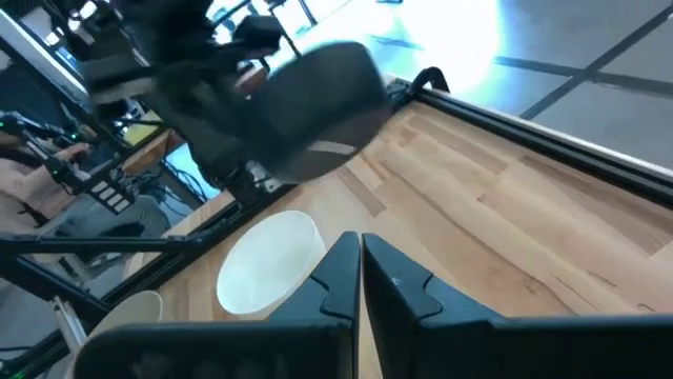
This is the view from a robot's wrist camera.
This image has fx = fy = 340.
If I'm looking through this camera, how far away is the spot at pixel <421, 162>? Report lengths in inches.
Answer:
Approximately 20.6in.
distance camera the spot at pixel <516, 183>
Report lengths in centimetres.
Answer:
Approximately 40.7cm.
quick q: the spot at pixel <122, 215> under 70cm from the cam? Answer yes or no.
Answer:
No.
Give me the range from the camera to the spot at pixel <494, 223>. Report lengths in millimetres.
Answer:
Approximately 384mm.
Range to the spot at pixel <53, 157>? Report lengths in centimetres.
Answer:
Approximately 154.4cm.
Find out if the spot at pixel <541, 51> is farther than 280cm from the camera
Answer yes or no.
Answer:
No.
